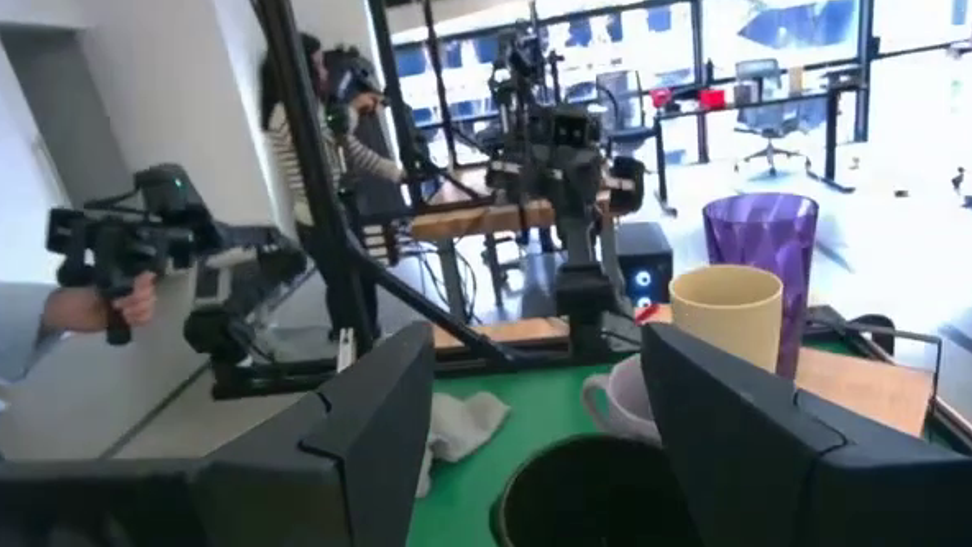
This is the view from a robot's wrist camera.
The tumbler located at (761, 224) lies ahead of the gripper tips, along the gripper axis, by 33.1 centimeters.
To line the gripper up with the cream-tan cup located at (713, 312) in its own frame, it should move 13.2 centimeters to the right and 10.7 centimeters down.
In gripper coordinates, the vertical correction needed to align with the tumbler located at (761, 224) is 7.5 centimeters down.
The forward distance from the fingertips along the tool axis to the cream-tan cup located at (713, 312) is 22.8 centimeters.
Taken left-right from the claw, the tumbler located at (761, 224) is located 20.5 centimeters to the right.
